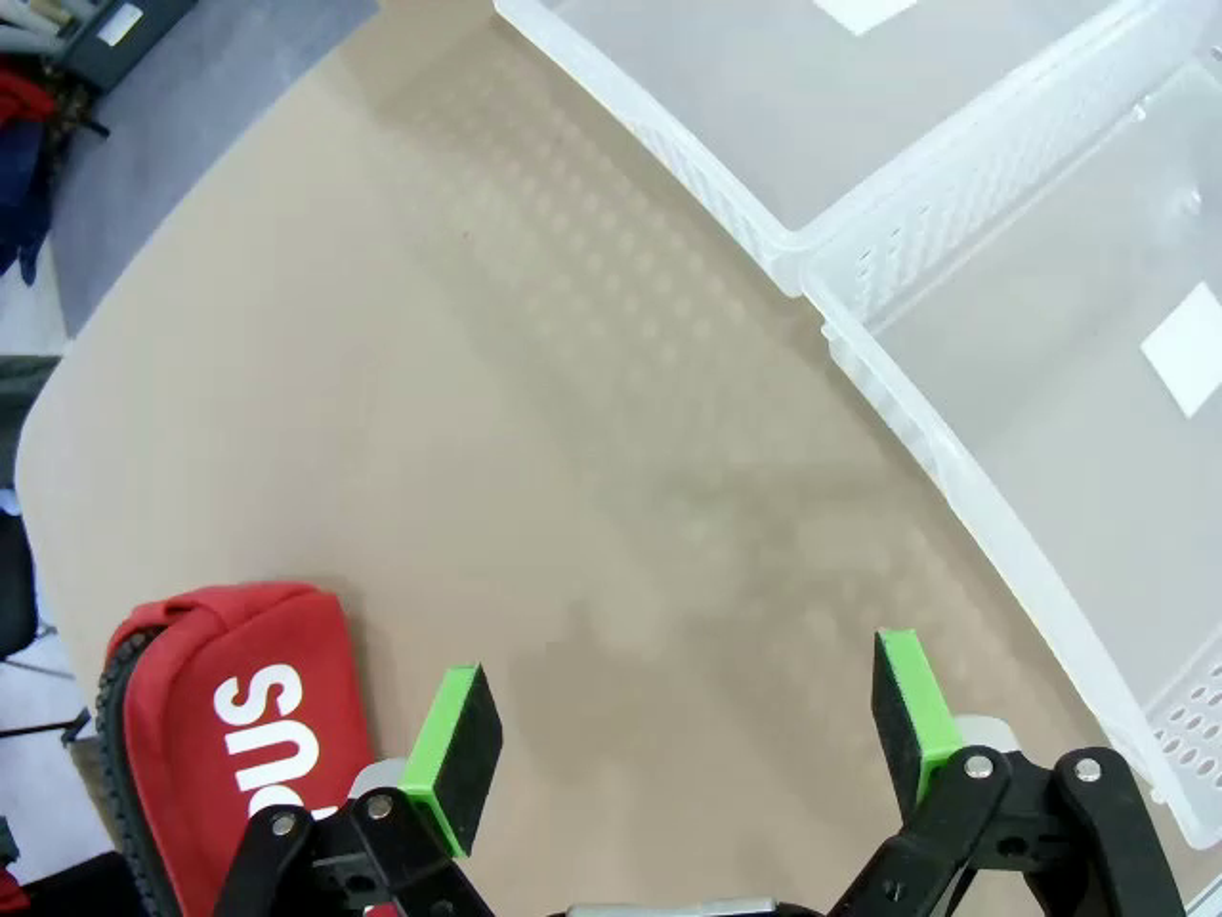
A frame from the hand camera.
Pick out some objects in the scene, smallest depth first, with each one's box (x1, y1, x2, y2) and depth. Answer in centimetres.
1. white paper square: [1142, 283, 1222, 418]; 20.4 cm
2. red pouch: [97, 583, 372, 917]; 21.6 cm
3. white plastic basket: [804, 55, 1222, 848]; 22.1 cm
4. white plastic basket: [495, 0, 1203, 298]; 24.8 cm

